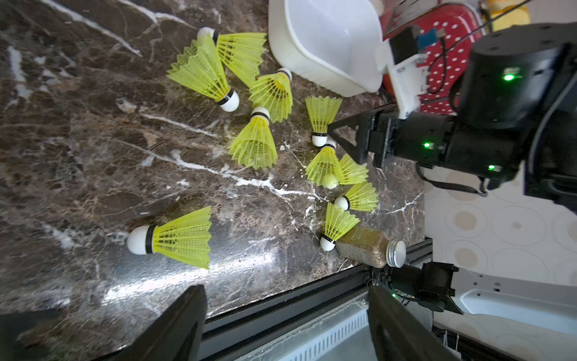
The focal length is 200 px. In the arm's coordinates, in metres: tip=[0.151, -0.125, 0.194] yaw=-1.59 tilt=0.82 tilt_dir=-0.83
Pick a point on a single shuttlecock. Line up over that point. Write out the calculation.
Single shuttlecock: pixel (180, 237)
Spot straight below the gripper: (203, 241)
Offset right in the image ≈ -0.018 m
Offset up in the image ≈ 0.005 m
Image right, in the arm's axes = (cos(yaw), sin(yaw)) = (cos(-1.59), sin(-1.59)) = (-0.019, -1.000)
Image up, in the arm's axes = (-sin(yaw), cos(yaw)) = (1.000, -0.019)
Move = offset right · image right + offset up · image up = -0.018 · (-0.019, -1.000) + 0.005 · (1.000, -0.019) = (0.005, 0.018) m
New position = tip + move = (0.151, -0.125) + (0.005, 0.018) = (0.156, -0.107) m
Length of the move = √(0.005² + 0.018²) = 0.019 m
Lined up before the move (within 0.02 m)? 0.019 < 0.02, so yes
